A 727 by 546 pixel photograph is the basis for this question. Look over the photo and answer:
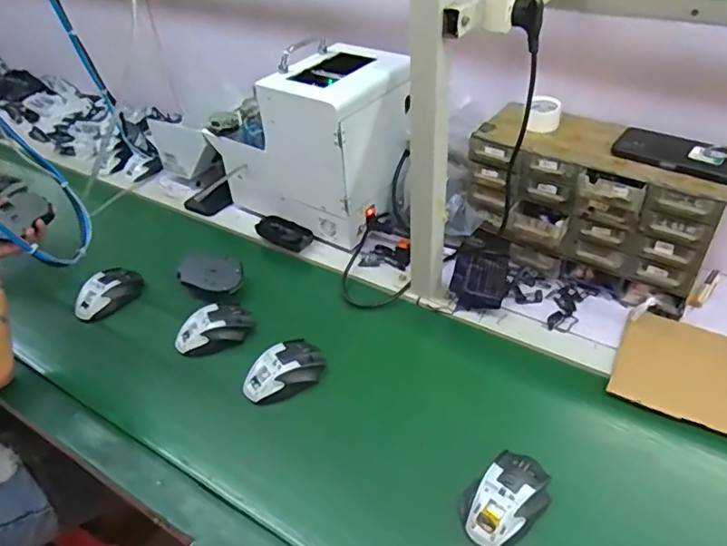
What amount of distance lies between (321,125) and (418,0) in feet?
0.925

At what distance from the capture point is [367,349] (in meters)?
0.886

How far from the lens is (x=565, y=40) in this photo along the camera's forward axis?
0.831 meters

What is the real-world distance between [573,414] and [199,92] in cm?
114.6

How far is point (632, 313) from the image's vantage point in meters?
0.831

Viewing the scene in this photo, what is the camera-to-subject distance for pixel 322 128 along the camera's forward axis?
0.871 metres

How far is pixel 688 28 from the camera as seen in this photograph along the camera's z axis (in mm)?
767

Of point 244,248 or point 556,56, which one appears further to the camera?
point 244,248

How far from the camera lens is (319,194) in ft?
3.145

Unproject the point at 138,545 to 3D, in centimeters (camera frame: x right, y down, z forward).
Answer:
(-56.5, 68.4, 142.6)

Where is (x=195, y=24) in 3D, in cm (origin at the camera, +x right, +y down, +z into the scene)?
(-37.2, -55.0, 125.7)

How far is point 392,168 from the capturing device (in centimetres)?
101.0

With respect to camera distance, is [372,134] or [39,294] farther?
[39,294]

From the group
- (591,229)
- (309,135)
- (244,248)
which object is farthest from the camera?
(244,248)

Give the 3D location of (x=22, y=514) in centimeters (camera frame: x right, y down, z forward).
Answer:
(-52.5, 37.2, 87.5)

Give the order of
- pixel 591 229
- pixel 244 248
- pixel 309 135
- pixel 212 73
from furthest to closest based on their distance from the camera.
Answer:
pixel 212 73
pixel 244 248
pixel 309 135
pixel 591 229

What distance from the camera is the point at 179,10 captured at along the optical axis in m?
1.251

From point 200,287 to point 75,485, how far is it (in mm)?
359

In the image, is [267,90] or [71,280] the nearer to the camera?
[267,90]

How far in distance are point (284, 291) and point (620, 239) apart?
51.2 cm

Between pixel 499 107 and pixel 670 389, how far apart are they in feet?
1.652

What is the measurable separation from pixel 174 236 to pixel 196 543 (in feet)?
2.090

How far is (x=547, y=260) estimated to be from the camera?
2.949 ft
